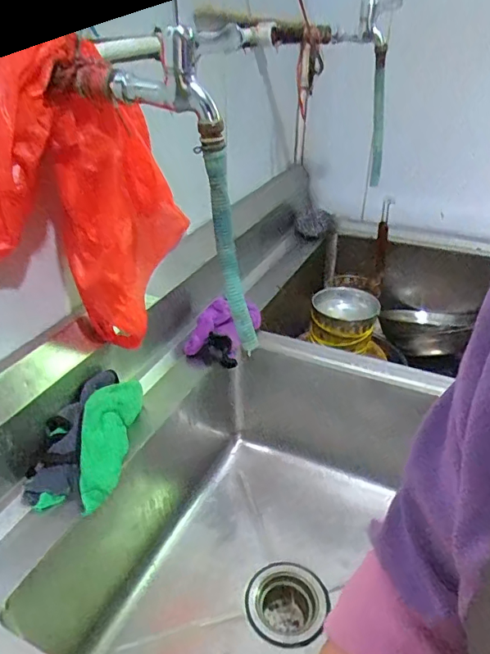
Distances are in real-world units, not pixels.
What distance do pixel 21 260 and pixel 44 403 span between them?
0.545ft

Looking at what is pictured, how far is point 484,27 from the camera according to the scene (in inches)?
37.36

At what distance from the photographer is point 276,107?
3.437 feet

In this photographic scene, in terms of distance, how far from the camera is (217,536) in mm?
779

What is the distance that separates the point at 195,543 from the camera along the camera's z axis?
0.762 metres

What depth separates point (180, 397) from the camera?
74.4 centimetres

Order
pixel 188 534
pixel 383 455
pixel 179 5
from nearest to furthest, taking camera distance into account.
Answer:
pixel 179 5 < pixel 188 534 < pixel 383 455

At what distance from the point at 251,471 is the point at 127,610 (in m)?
0.295

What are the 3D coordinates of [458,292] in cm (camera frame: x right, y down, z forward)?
(52.4, -8.5, 121.4)

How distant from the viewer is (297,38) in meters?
1.012

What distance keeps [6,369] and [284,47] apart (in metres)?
0.809

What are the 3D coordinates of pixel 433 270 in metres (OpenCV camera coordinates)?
(0.469, -0.139, 1.229)

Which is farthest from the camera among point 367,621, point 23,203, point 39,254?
point 39,254

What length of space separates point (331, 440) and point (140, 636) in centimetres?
42.6

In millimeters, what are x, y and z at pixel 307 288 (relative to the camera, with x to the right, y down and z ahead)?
(146, -89, 1155)

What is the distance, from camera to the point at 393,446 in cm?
84.9

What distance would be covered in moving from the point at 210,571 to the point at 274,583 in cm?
9.7

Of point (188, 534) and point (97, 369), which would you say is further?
point (188, 534)

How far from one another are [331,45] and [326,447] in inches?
28.20

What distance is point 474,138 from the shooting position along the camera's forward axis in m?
1.060

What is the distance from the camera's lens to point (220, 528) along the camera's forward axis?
79.0 cm

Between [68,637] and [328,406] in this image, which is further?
[328,406]

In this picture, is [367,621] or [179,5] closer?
[367,621]
